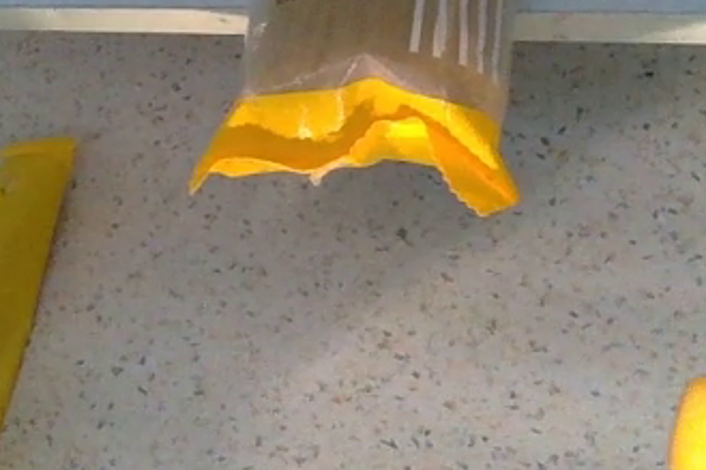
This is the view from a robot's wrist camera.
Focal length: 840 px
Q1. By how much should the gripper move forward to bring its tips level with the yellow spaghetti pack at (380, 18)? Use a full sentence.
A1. Ignoring sideways offset, the yellow spaghetti pack at (380, 18) is ahead of the fingertips along the approach axis by 13.4 centimetres.

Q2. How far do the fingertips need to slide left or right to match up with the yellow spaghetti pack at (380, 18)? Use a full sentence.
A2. The side offset from the fingertips to the yellow spaghetti pack at (380, 18) works out to 3.2 centimetres to the right.

